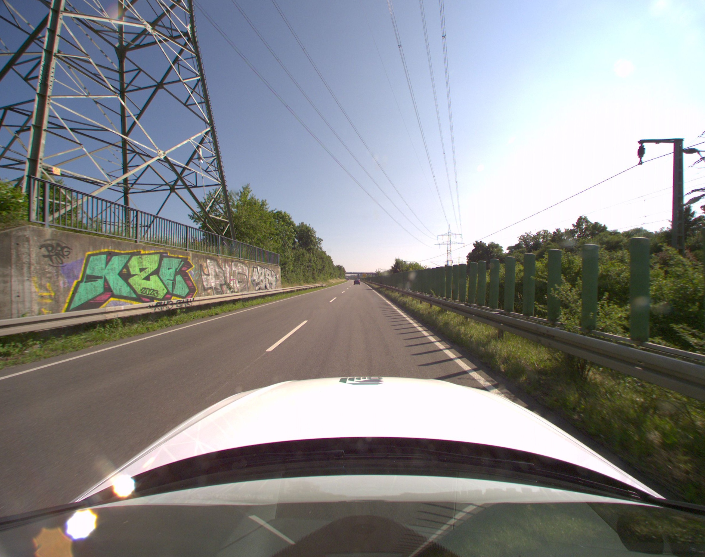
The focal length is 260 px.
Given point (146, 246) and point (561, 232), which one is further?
point (561, 232)

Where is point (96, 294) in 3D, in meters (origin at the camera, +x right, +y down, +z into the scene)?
(-7.07, 0.48, 7.15)

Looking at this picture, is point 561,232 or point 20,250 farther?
point 561,232

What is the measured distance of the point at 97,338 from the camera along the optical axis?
6.61m

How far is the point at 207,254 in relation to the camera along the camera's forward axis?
13.1 m

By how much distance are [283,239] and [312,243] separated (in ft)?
52.4

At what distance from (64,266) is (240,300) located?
8940mm

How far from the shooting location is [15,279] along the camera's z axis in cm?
560

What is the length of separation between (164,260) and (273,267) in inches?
478

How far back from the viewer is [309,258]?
155 feet

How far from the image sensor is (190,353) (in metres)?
5.54

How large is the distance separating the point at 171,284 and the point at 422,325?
936 centimetres

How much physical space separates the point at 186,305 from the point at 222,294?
2.60 metres

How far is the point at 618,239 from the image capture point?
39535 millimetres

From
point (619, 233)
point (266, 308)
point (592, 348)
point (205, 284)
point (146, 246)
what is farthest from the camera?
point (619, 233)

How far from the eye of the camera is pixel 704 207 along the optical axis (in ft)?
113

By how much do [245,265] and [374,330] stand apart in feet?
39.2

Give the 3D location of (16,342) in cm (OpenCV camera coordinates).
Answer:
(-688, 130, 533)

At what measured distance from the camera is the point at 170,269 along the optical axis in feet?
32.9

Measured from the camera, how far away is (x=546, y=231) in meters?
64.3

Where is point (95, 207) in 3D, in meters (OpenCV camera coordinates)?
(-7.30, -1.91, 7.35)

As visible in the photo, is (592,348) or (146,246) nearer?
(592,348)

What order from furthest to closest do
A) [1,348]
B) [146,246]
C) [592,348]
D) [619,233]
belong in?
[619,233], [146,246], [1,348], [592,348]
